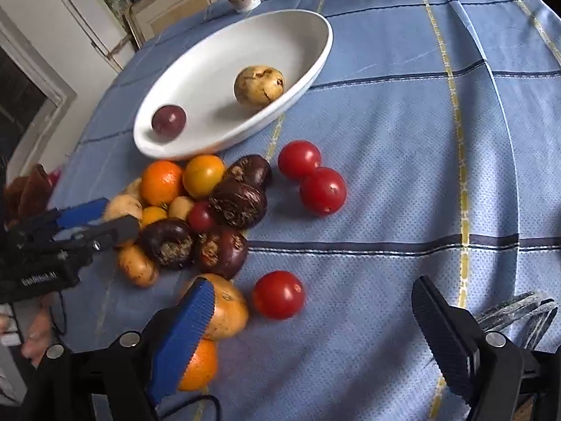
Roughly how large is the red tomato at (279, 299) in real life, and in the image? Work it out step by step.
Real size ≈ 2.9 cm
Endpoints: (269, 273), (287, 318)
Apparent size = sqrt((287 - 269)^2 + (318 - 273)^2) = 48 px
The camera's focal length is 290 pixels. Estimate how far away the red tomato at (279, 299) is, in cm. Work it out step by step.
Depth = focal length * real size / apparent size = 290 * 2.9 / 48 = 17.5 cm
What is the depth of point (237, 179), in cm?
19.8
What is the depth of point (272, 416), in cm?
14.3
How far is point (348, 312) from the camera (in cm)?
16.5
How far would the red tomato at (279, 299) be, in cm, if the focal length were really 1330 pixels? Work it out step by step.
Depth = focal length * real size / apparent size = 1330 * 2.9 / 48 = 80.4 cm
